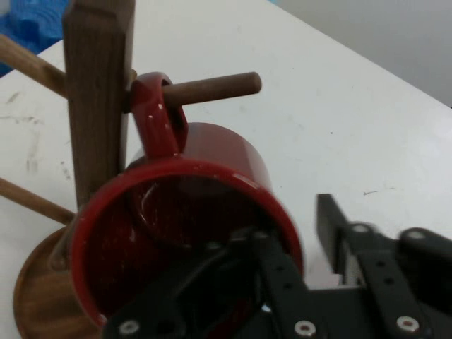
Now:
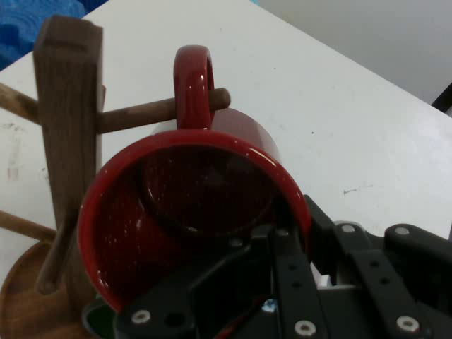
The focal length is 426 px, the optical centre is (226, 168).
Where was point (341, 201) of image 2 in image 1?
[361, 202]
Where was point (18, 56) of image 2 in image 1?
[37, 51]
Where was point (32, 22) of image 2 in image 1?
[53, 19]
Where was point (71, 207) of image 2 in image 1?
[93, 190]
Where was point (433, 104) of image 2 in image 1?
out of view
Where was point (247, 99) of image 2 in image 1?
[265, 98]
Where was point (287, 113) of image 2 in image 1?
[306, 112]
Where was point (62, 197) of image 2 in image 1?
[84, 178]
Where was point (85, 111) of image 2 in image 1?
[111, 85]
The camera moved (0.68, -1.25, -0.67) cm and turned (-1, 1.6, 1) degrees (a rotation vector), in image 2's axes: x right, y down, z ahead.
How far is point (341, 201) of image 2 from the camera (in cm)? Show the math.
Same point in image 1: (361, 202)
Lens distortion: small
Corrected for the turn = (361, 202) rotated by (1, -1.6, -1) degrees = (348, 192)
Parallax in y = 192 - 201 = -9 px, too small to triangulate
Estimated depth ≈ 56.8 cm
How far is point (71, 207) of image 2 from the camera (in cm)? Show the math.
Same point in image 1: (93, 190)
Lens distortion: small
Corrected for the turn = (93, 190) rotated by (1, -1.6, -1) degrees = (80, 185)
Parallax in y = 185 - 207 = -22 px
Pixels from centre = 185 - 168 = 17 px
Depth = (focal length * move down - pixels from centre * move ahead) / parallax = (426 * (-1.25) - 17 * (-0.67)) / (-22) = (-532.5 - (-11.39)) / (-22) = -521.11 / (-22) = 23.7 cm
